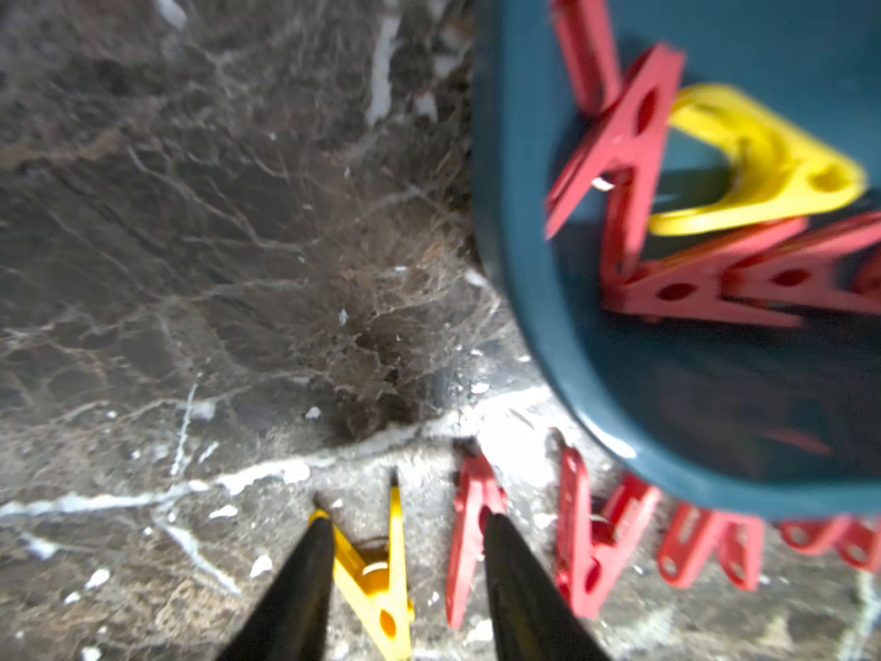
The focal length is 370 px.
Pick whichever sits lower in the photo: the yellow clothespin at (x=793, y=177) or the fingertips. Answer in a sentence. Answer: In the photo, the fingertips appear lower than the yellow clothespin at (x=793, y=177).
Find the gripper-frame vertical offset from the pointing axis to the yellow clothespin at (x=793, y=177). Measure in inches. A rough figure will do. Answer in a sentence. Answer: The up/down move of the end effector in its own frame that lines it up with the yellow clothespin at (x=793, y=177) is 3 in up.
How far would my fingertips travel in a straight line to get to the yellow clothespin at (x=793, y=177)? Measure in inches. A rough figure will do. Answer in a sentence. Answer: The straight-line distance between the gripper tips and the yellow clothespin at (x=793, y=177) is 5 in.
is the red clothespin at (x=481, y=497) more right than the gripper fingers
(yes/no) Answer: Yes.
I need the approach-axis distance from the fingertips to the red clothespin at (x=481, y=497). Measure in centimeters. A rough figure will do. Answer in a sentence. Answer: Depth-wise, along the approach, the red clothespin at (x=481, y=497) lies in front of the fingers by 2 cm.
